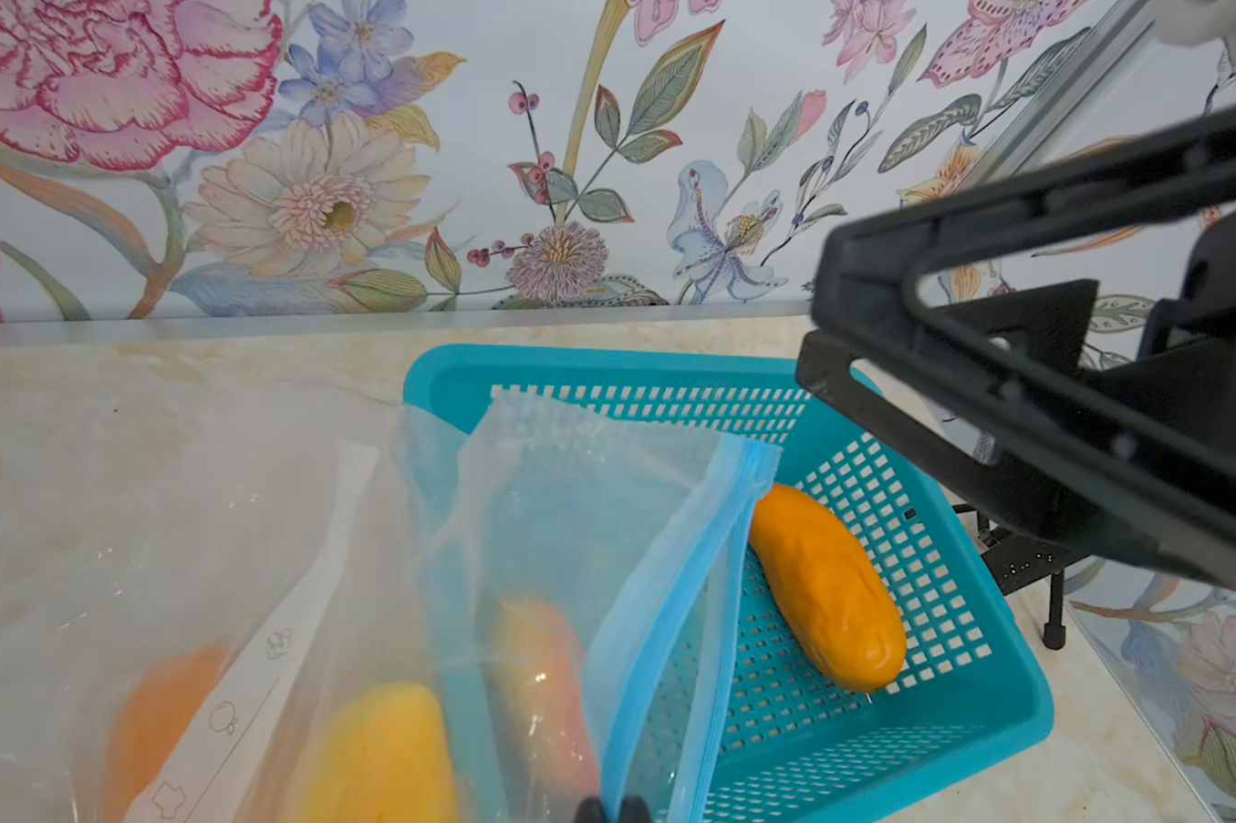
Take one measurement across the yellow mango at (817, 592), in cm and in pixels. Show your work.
Actual size ≈ 6.7 cm
Endpoints: (782, 613), (871, 562)
Apparent size = √((871 − 782)² + (613 − 562)²) = 103 px
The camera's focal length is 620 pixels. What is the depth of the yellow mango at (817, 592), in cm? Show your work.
Depth = focal length × actual size / apparent size = 620 × 6.7 / 103 = 40.3 cm
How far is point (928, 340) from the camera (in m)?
0.088
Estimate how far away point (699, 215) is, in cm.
53.5
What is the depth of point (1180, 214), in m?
0.077
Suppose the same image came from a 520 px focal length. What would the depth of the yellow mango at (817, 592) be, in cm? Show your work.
Depth = focal length × actual size / apparent size = 520 × 6.7 / 103 = 33.8 cm
